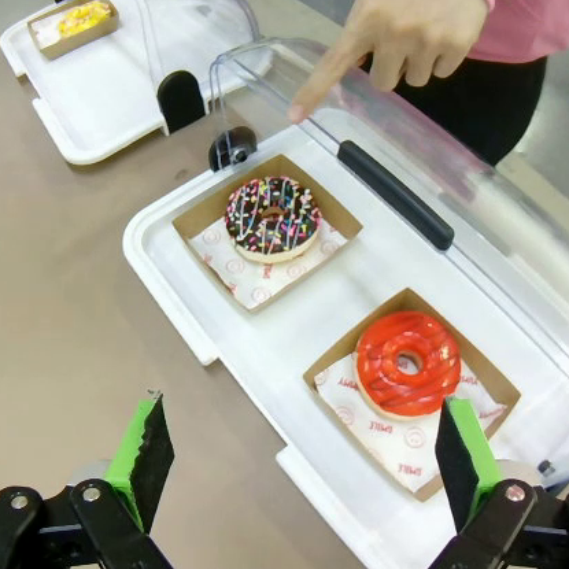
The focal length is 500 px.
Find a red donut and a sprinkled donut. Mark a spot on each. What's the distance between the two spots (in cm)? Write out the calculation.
Red donut: pixel (403, 395), depth ≈ 38.9 cm
Sprinkled donut: pixel (272, 214), depth ≈ 47.8 cm
Gap across the image ≈ 19.1 cm
Depth gap = 47.8 − 38.9 = 8.9 cm
Straight-line distance = √(gap across the image² + depth gap²) = √(19.1² + 8.9²) = 21.1 cm
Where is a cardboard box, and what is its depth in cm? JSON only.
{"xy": [501, 388], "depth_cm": 40.0}
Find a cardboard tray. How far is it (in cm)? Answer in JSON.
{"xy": [192, 221], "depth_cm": 49.4}
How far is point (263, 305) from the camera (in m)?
0.46
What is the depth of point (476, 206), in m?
0.30
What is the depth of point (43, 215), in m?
0.53
